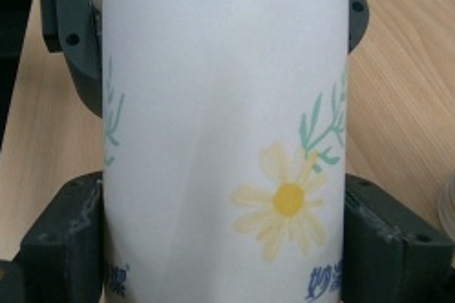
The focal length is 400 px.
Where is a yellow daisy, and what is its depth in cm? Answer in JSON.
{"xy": [282, 218], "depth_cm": 6.9}
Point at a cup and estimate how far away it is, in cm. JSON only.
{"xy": [225, 26], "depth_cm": 6.5}
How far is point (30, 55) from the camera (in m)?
0.348
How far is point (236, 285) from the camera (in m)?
0.069
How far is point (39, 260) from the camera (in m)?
0.067
